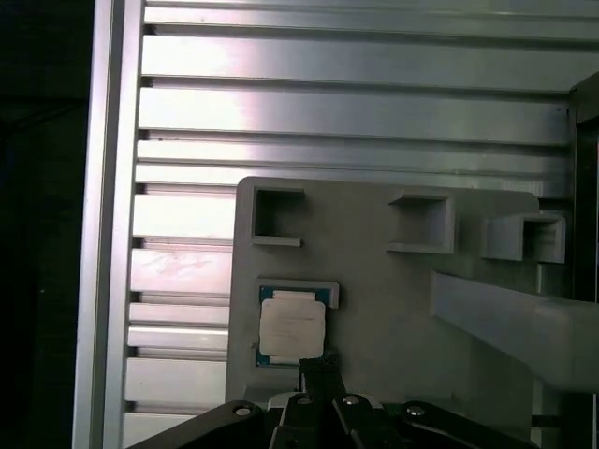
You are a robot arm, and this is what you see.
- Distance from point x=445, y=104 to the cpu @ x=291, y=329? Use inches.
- 7.8 in.
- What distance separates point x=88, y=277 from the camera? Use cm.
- 27.0 cm.
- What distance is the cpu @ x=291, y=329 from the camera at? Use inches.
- 9.7 in.
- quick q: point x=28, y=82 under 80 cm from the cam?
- No.
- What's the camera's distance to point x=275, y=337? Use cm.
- 24.8 cm.
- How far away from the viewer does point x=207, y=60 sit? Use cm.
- 27.5 cm.
